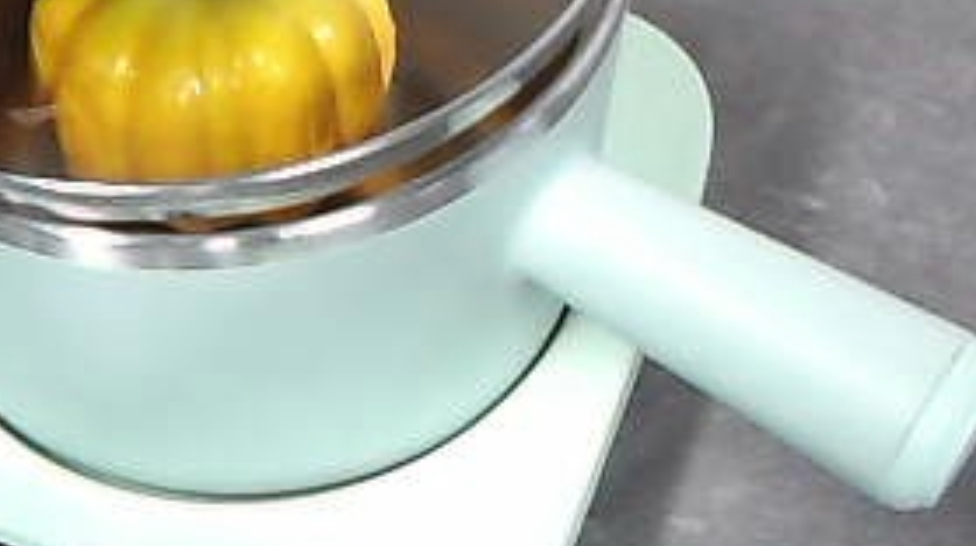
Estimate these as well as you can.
<question>What size is the pot handle @ (x=841, y=369) along its longest edge? (in inches) No need to be exact. Don't use digits.</question>
<answer>Three inches.</answer>
<question>nearer the camera? the pot handle @ (x=841, y=369) or the yellow pumpkin</question>
<answer>The pot handle.</answer>
<question>Determine the physical width of the pot handle @ (x=841, y=369). (in inches) No need to be exact. Don't use digits.</question>
<answer>One inch.</answer>
<question>dist the yellow pumpkin @ (x=211, y=36) to the pot handle @ (x=841, y=369)? (in inches) No need to be exact. Don't use digits.</question>
<answer>Six inches.</answer>
